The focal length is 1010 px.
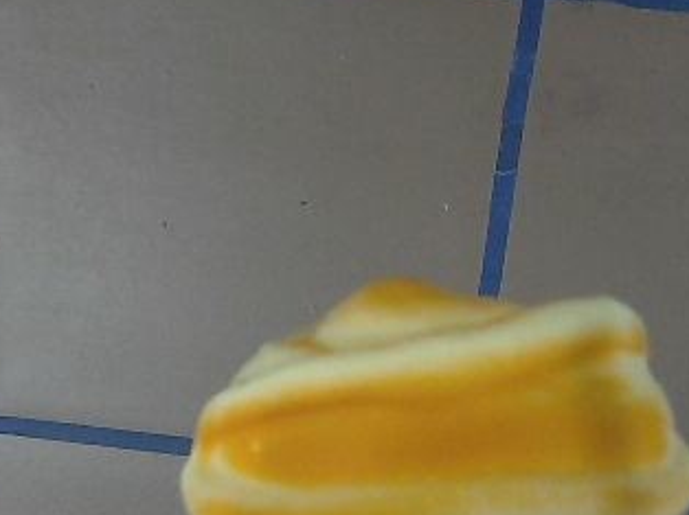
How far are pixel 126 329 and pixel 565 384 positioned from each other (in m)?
0.409

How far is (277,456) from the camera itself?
125 millimetres

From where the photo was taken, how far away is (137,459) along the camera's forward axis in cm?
51.4

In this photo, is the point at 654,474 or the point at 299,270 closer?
the point at 654,474

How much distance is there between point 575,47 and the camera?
468 mm

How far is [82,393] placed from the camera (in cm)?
50.9

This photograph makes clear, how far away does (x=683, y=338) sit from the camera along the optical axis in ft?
1.603

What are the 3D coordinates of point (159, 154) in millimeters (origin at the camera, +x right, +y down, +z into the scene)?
(-88, -49, 486)

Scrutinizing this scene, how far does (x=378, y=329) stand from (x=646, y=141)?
376mm

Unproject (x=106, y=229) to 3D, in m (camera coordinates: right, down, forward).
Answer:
(-0.115, -0.014, 0.494)

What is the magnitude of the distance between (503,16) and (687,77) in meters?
0.089

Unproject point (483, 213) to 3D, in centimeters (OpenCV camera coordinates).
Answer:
(6.6, -2.1, 48.3)

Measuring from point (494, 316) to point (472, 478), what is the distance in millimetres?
21

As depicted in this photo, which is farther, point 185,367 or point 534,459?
point 185,367

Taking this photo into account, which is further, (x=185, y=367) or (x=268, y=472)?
(x=185, y=367)

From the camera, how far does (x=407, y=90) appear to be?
475 millimetres

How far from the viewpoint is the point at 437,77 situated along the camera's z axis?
47.4cm

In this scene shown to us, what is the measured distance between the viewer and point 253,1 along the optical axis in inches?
18.58

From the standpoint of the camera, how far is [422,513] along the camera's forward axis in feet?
0.386

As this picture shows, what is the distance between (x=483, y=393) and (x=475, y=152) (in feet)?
1.213

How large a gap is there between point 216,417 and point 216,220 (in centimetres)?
36.2
